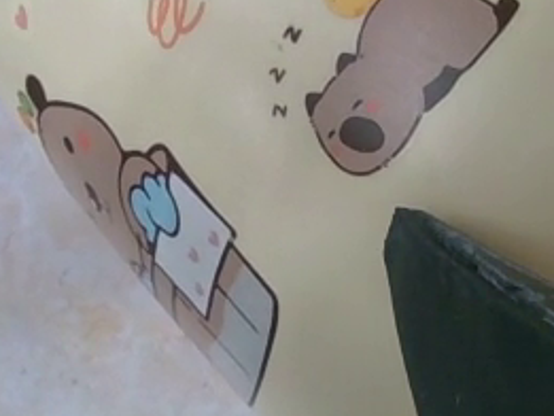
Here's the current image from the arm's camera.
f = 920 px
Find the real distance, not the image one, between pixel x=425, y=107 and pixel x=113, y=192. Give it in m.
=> 0.077 meters.
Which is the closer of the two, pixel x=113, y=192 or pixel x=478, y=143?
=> Pixel x=478, y=143.
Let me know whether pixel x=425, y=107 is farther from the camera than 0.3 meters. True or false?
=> False.
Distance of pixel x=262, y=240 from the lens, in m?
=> 0.176 meters.
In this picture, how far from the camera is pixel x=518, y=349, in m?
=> 0.106 meters.
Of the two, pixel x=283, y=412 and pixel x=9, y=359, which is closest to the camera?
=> Pixel x=283, y=412.
